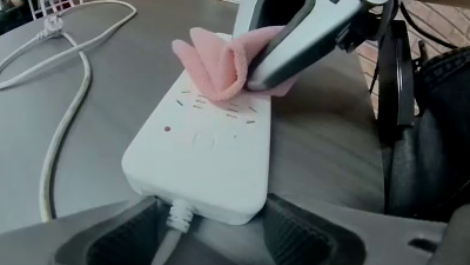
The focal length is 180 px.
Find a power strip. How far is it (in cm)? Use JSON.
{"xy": [203, 146], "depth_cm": 10.7}
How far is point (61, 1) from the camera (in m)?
1.275
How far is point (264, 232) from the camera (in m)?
0.092
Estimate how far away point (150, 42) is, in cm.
27.0
